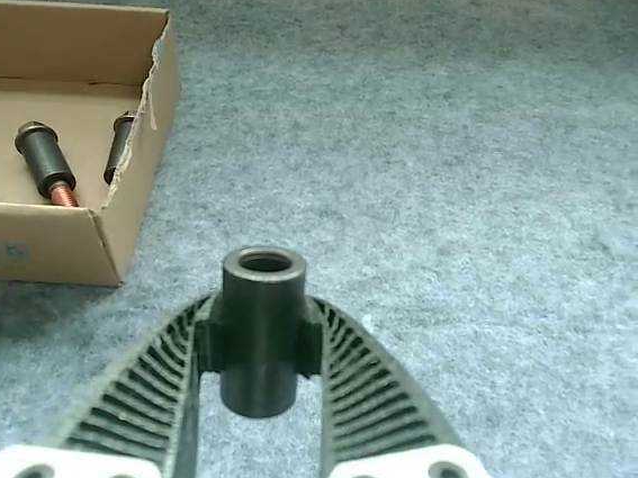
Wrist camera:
| true length of the black sleeve | 0.04 meters |
| the black sleeve depth | 0.11 meters |
